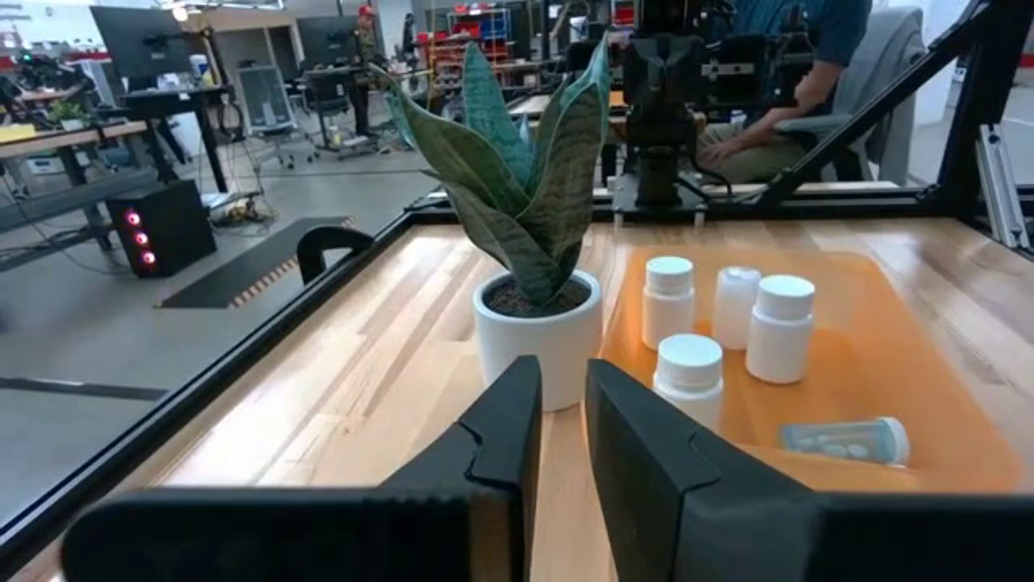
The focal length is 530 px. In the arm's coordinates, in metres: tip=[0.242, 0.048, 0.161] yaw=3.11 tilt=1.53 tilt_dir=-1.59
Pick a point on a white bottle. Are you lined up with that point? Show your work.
White bottle: pixel (781, 316)
Spot straight below the gripper: below the picture
Offset right in the picture ≈ 0.155 m
Offset up in the picture ≈ 0.228 m
Picture right, in the arm's axes = (cos(yaw), sin(yaw)) = (cos(3.11), sin(3.11)) = (-1.000, 0.032)
Picture up, in the arm's axes = (-sin(yaw), cos(yaw)) = (-0.032, -1.000)
Move = offset right × picture right + offset up × picture up = 0.155 × (-1.000, 0.032) + 0.228 × (-0.032, -1.000) = (-0.162, -0.223) m
New position = tip + move = (0.242, 0.048) + (-0.162, -0.223) = (0.080, -0.175) m
Distance to move = √((-0.162)² + (-0.223)²) = 0.276 m
Lined up (within 0.02 m)? 0.276 ≥ 0.02, so no
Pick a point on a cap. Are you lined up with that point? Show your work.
Cap: pixel (687, 353)
Spot straight below the gripper: below the picture
Offset right in the picture ≈ 0.074 m
Offset up in the picture ≈ 0.167 m
Picture right, in the arm's axes = (cos(yaw), sin(yaw)) = (cos(3.11), sin(3.11)) = (-1.000, 0.032)
Picture up, in the arm's axes = (-sin(yaw), cos(yaw)) = (-0.032, -1.000)
Move = offset right × picture right + offset up × picture up = 0.074 × (-1.000, 0.032) + 0.167 × (-0.032, -1.000) = (-0.079, -0.165) m
New position = tip + move = (0.242, 0.048) + (-0.079, -0.165) = (0.163, -0.117) m
Distance to move = √((-0.079)² + (-0.165)²) = 0.183 m
Lined up (within 0.02 m)? 0.183 ≥ 0.02, so no
